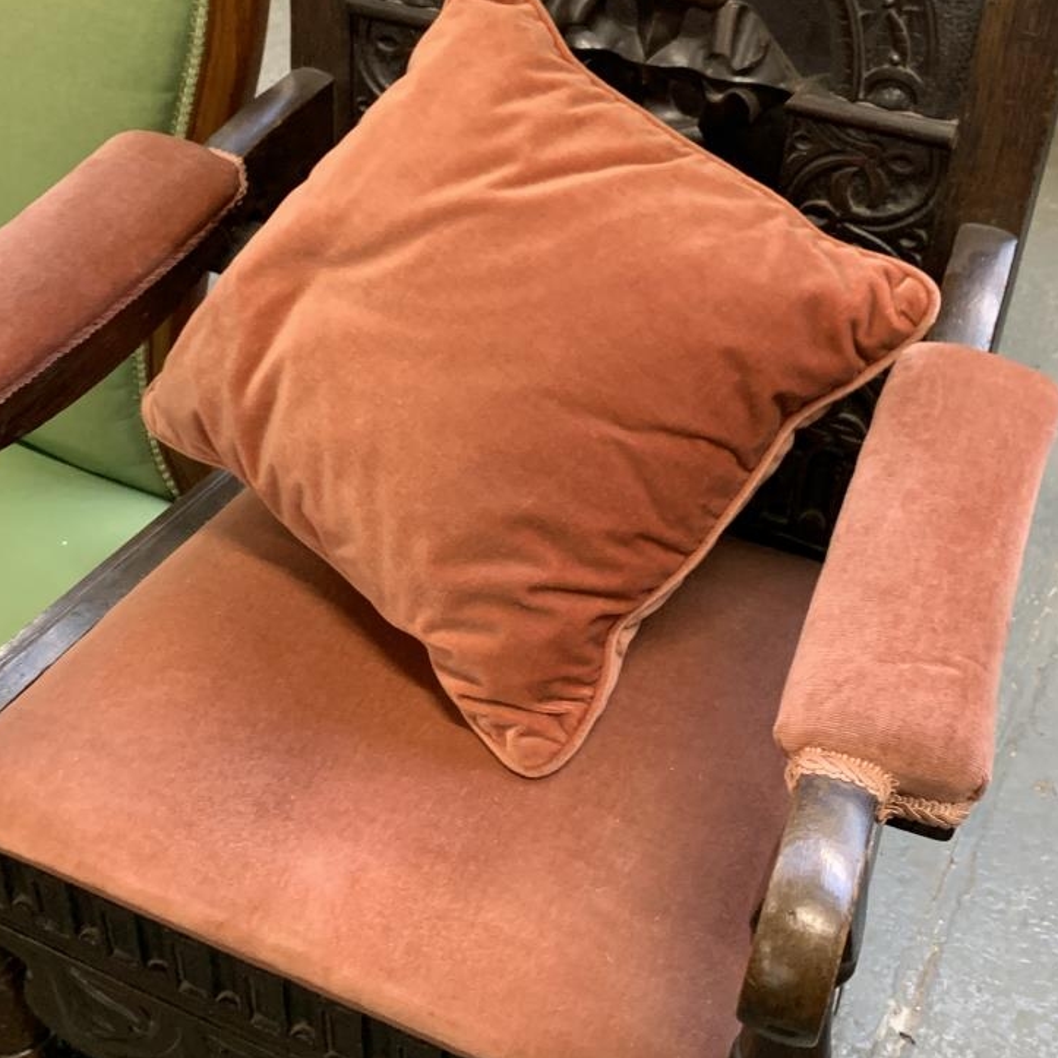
i need the depth for the upholstered armrest pad @ (x=921, y=586)
Use cm. Round it. Digits only. 119
Edge to edge, how wide is the upholstered armrest pad @ (x=921, y=586)? Use cm. Round it. Digits only. 10
